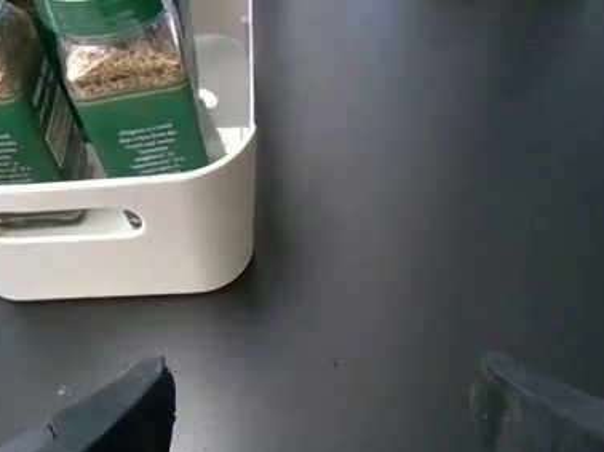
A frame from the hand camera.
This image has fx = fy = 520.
Q1. I want to know the distance between the gripper fingertips and the jar lid at (75, 26).
A1. About 5.2 inches

